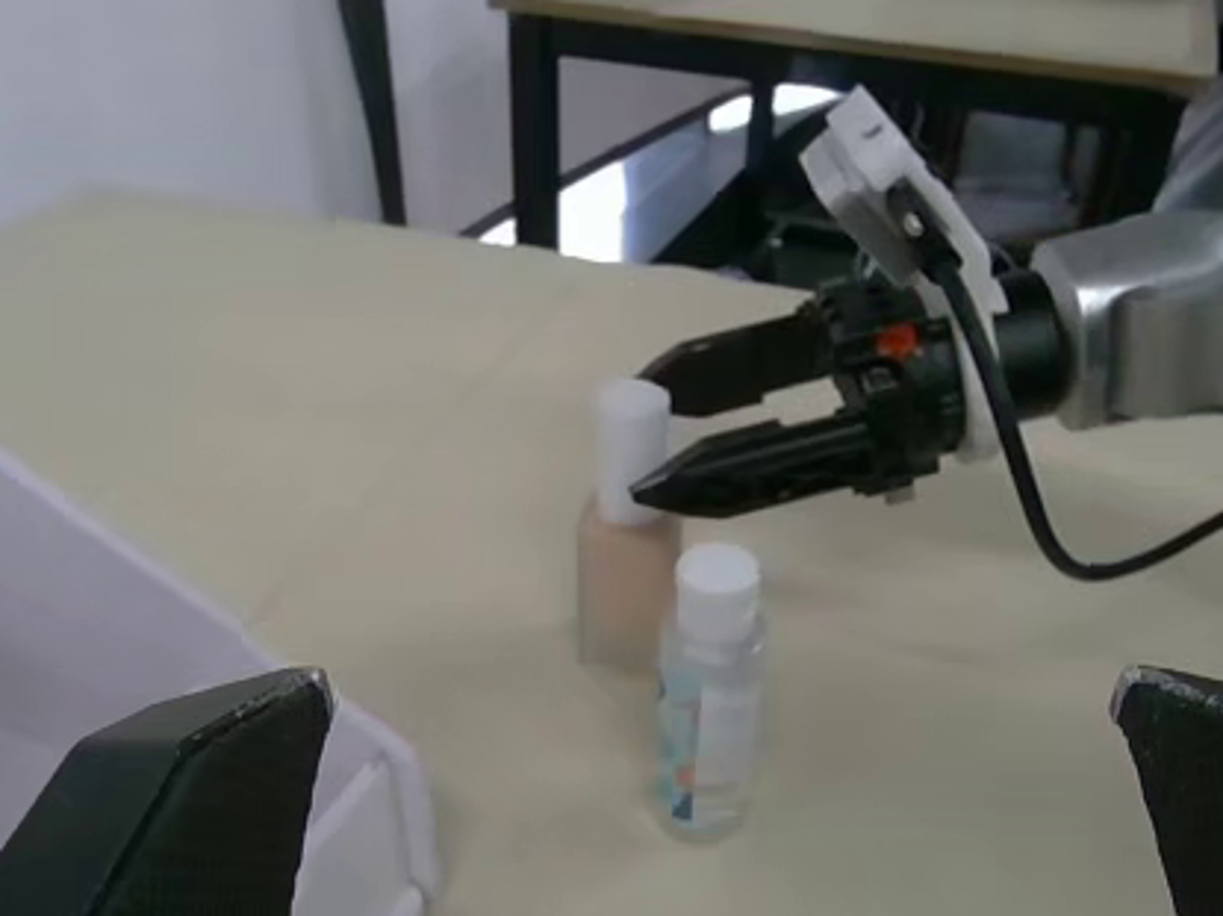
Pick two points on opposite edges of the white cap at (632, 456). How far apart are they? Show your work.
Actual size ≈ 4.9 cm
Endpoints: (630, 526), (635, 381)
Size in pixels = √((635 - 630)² + (526 - 381)²) = 145 px
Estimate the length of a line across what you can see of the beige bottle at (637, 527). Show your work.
Actual size ≈ 3.7 cm
Endpoints: (579, 527), (679, 527)
Size in pixels = 679 - 579 = 100 px
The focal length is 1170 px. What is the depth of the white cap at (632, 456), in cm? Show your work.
Depth = focal length × actual size / size in pixels = 1170 × 4.9 / 145 = 39.5 cm
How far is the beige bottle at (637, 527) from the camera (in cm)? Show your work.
Depth = focal length × actual size / size in pixels = 1170 × 3.7 / 100 = 43.3 cm
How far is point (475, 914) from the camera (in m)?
0.365
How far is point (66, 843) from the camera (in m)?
0.068
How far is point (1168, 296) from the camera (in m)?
0.360
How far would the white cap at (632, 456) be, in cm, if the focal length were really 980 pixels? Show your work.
Depth = focal length × actual size / size in pixels = 980 × 4.9 / 145 = 33.1 cm
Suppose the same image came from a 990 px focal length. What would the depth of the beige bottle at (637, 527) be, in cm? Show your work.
Depth = focal length × actual size / size in pixels = 990 × 3.7 / 100 = 36.6 cm
